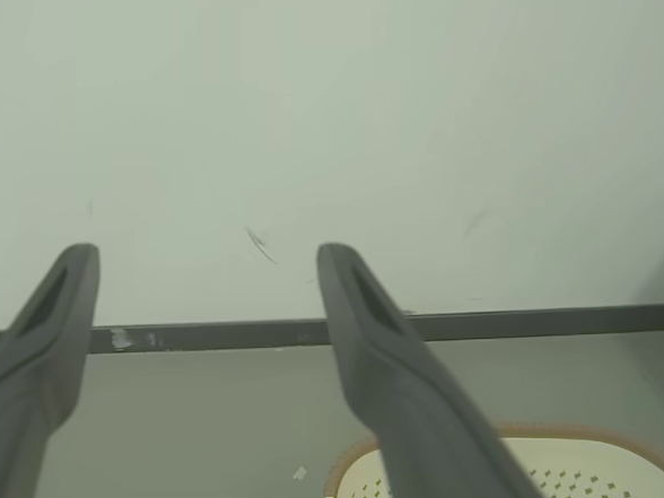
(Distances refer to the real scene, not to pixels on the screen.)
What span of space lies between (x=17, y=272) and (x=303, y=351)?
39.5cm

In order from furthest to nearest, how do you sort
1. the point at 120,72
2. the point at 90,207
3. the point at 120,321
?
the point at 120,321, the point at 90,207, the point at 120,72

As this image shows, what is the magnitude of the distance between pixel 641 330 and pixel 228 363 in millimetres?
567

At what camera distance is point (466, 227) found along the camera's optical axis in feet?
2.333

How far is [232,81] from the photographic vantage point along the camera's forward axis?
0.549 m

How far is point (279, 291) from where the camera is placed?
744mm

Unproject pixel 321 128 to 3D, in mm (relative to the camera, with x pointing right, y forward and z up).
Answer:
(-10, 598, 130)

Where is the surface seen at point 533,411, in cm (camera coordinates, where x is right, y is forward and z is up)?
(23.3, 72.7, -19.0)

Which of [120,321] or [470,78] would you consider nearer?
[470,78]

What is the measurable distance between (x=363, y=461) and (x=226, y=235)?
1.008ft

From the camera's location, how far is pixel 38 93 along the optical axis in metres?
0.522

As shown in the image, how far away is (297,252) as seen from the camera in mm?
705

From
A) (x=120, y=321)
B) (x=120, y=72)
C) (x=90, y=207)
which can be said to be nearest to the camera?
(x=120, y=72)

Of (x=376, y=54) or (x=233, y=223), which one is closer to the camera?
(x=376, y=54)

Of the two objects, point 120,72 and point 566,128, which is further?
point 566,128

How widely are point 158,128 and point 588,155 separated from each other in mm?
478

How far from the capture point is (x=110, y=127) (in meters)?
0.560

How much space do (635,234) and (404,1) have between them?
0.429 m

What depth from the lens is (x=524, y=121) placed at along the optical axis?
62.7 centimetres

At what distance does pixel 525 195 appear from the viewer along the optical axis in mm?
692

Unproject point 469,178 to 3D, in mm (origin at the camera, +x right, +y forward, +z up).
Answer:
(155, 667, 81)

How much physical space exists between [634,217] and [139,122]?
1.952 feet

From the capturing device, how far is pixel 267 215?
0.662m
